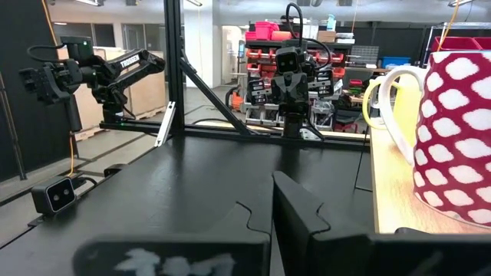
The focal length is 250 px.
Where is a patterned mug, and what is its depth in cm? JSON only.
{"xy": [449, 157], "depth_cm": 15.3}
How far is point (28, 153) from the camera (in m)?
2.284
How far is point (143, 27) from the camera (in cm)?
434.9
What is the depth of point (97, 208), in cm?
41.3
